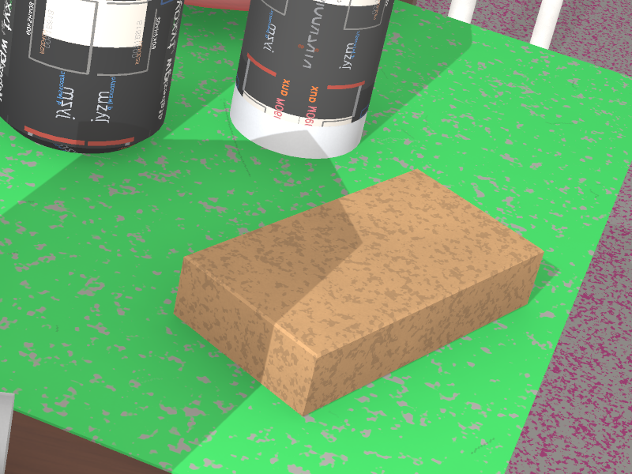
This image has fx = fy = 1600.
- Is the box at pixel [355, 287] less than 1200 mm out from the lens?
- Yes.
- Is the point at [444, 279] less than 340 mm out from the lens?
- No.
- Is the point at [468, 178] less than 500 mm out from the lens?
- No.
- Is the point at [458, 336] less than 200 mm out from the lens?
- No.
